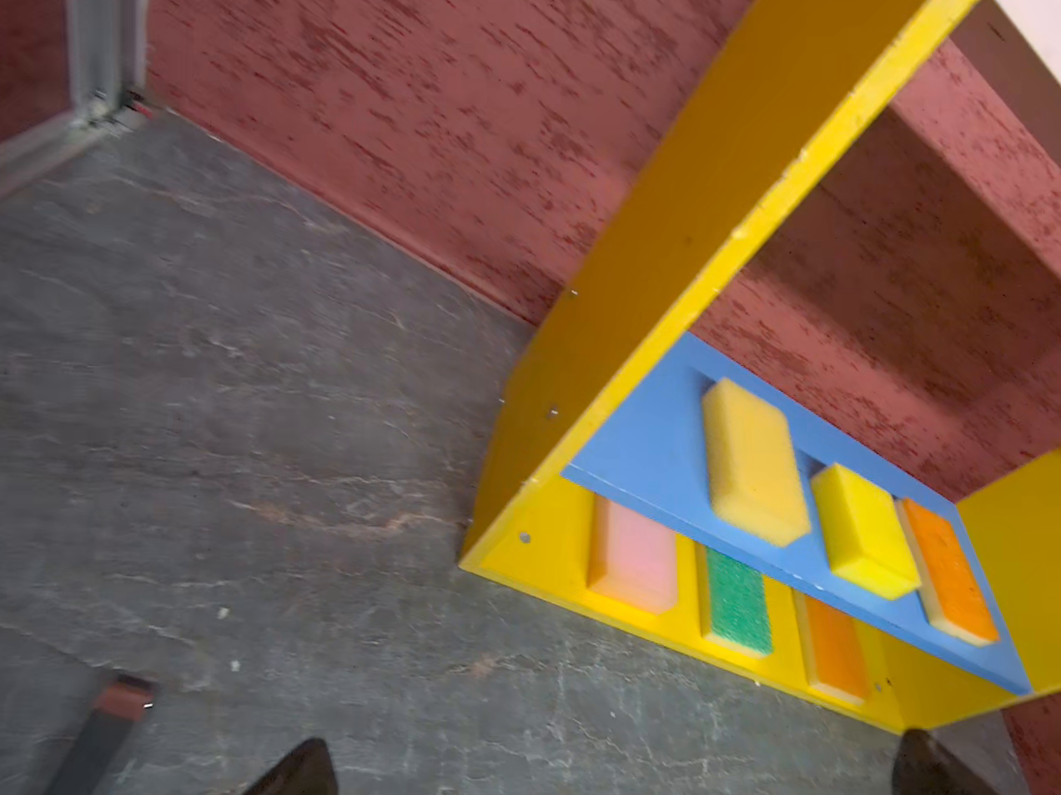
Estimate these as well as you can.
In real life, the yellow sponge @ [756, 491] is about 119 millimetres long.
